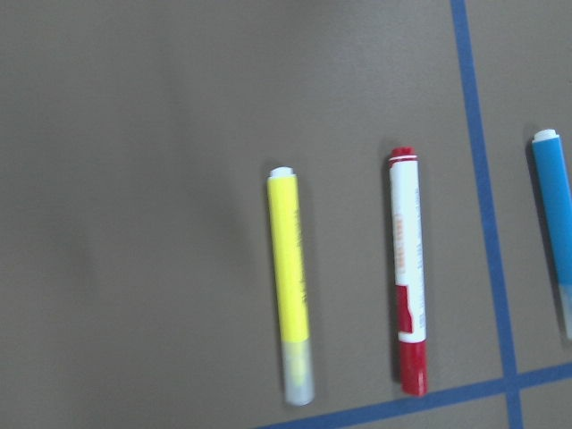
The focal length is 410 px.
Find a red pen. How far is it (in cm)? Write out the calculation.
Pixel: (407, 278)
Opposite edges: (402, 147), (415, 396)
Size in the image = √((415 - 402)² + (396 - 147)²) = 249 px
True size ≈ 14.2 cm
Distance from the camera = focal length × true size / size in the image = 410 × 14.2 / 249 = 23.4 cm
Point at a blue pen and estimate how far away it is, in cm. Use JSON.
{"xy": [554, 224], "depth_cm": 24.7}
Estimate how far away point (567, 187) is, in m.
0.242
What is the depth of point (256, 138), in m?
0.234
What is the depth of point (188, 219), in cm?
23.1
